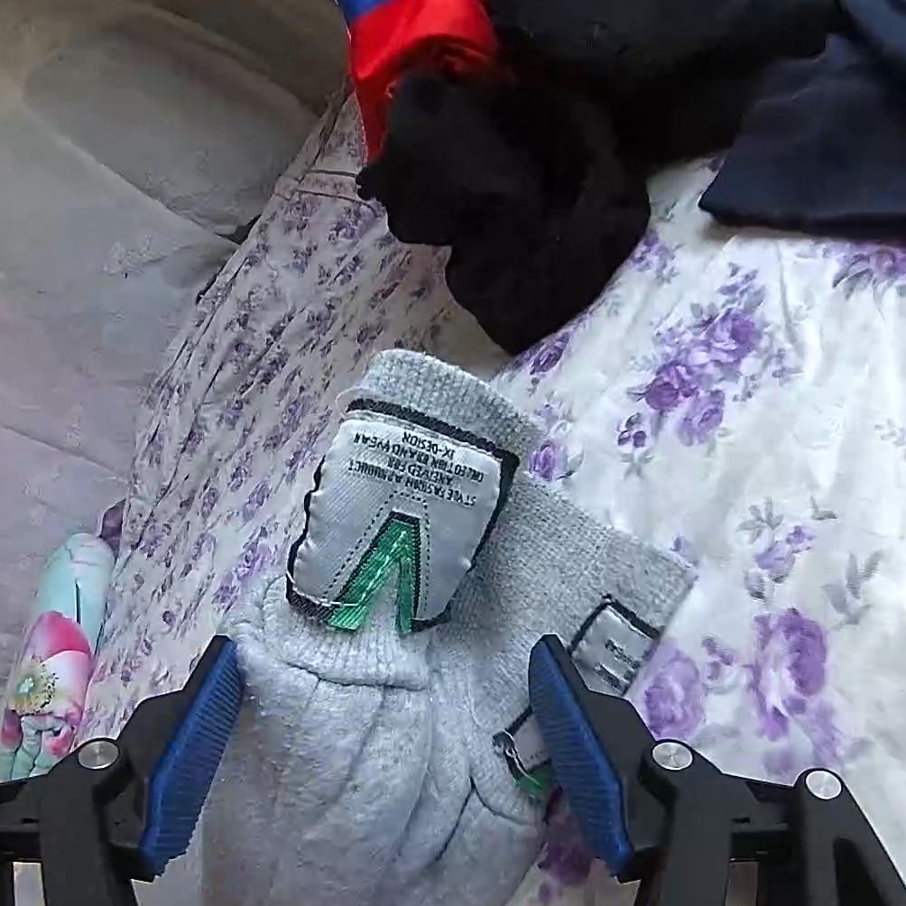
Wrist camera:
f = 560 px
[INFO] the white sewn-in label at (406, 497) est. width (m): 0.037
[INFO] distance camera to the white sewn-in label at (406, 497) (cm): 11.5
